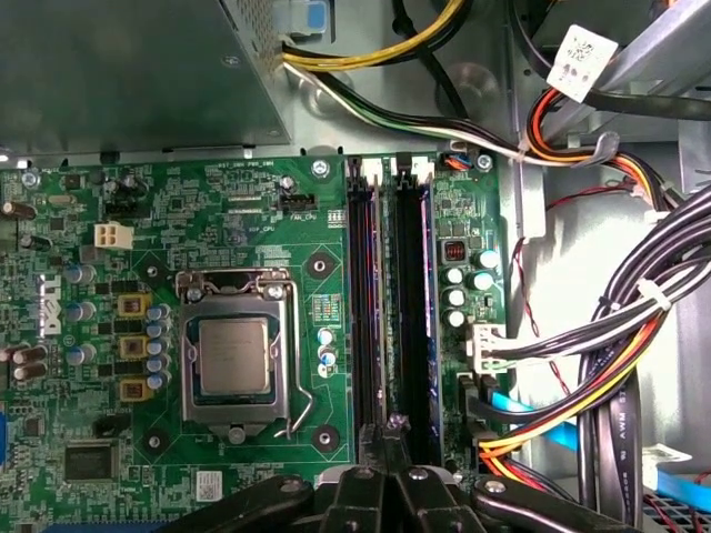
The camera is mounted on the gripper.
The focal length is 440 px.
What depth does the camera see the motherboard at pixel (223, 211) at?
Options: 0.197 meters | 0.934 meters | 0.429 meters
0.197 meters
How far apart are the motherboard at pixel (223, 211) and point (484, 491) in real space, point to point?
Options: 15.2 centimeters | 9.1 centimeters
15.2 centimeters
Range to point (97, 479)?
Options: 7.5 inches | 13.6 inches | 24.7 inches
7.5 inches
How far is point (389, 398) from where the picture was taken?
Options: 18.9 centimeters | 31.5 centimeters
18.9 centimeters
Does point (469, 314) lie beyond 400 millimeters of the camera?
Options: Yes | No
No
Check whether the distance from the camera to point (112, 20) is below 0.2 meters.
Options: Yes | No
Yes
